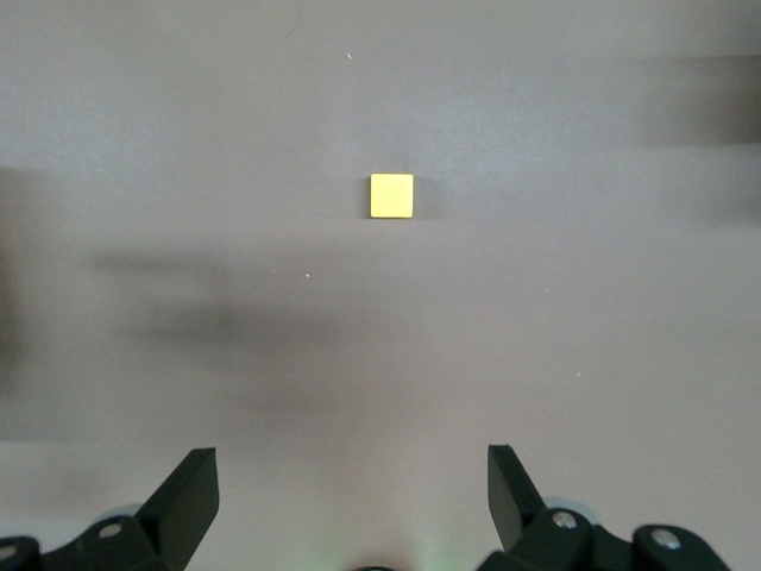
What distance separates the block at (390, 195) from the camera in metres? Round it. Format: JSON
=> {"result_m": 0.55}
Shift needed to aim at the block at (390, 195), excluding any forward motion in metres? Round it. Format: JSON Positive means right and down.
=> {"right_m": 0.02, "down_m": -0.12}
